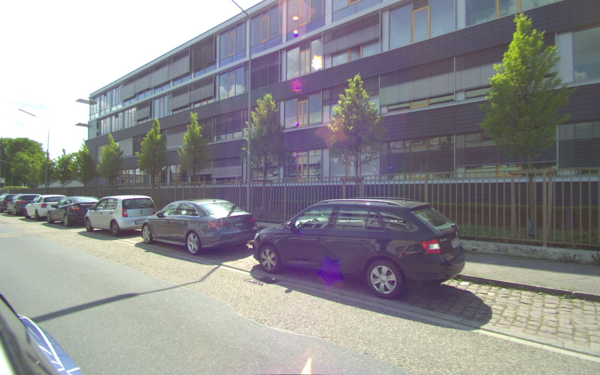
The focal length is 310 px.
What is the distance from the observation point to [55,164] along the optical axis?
36.1 m

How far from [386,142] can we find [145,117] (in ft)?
111

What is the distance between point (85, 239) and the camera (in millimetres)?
10095

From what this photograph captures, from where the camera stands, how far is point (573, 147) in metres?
12.9

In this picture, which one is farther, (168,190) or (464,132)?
(168,190)

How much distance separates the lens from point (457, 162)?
1546cm

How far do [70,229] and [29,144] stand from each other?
8808cm

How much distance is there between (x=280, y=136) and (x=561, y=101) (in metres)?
9.94

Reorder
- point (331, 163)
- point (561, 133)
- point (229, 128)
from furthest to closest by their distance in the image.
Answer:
point (229, 128) → point (331, 163) → point (561, 133)

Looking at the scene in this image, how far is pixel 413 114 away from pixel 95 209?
15.7 m

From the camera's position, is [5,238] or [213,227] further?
[5,238]

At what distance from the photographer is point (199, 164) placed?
1790 cm

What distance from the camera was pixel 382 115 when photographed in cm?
1062

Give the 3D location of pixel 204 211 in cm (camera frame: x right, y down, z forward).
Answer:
(-233, 63, 803)

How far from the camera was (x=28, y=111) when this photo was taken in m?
29.6

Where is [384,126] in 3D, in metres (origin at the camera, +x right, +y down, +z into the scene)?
(3.02, -1.99, 10.60)

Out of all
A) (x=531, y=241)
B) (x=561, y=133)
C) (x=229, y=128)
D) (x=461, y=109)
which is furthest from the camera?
(x=229, y=128)

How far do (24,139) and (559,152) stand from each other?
4006 inches

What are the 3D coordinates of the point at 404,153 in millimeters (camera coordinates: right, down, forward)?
(5999, -1742, 17189)

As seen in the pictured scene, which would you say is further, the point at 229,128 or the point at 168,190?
the point at 229,128

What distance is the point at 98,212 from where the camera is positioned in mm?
12191

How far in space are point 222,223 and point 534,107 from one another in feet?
27.8

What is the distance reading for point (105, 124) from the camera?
4440cm
